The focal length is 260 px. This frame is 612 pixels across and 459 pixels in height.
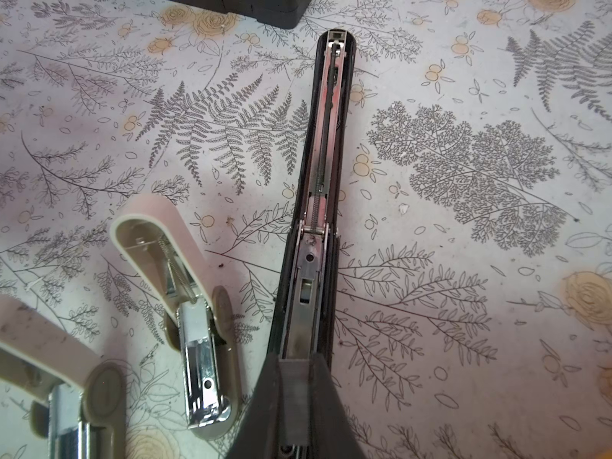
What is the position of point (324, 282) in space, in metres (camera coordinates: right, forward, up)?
(0.009, 0.128, -0.024)

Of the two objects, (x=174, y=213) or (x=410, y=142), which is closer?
(x=174, y=213)

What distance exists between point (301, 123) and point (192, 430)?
0.18 metres

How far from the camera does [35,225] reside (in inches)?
6.76

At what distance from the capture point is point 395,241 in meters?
0.16

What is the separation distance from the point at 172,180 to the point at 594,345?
26.2 cm

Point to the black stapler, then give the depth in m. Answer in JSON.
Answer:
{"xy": [324, 167], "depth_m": 0.148}

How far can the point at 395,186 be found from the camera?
0.563ft

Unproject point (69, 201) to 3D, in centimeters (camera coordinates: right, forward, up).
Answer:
(-17.0, 17.7, 1.9)

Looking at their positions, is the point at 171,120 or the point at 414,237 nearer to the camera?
the point at 414,237

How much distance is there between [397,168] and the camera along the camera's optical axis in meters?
0.18

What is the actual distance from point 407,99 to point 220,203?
6.10 inches

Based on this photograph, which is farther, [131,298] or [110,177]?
[110,177]

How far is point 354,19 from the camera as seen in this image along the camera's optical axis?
0.22m

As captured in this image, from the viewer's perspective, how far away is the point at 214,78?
20.8 cm

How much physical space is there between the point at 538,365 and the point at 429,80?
0.605ft

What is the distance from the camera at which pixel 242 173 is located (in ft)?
0.59

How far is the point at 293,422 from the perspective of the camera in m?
0.08
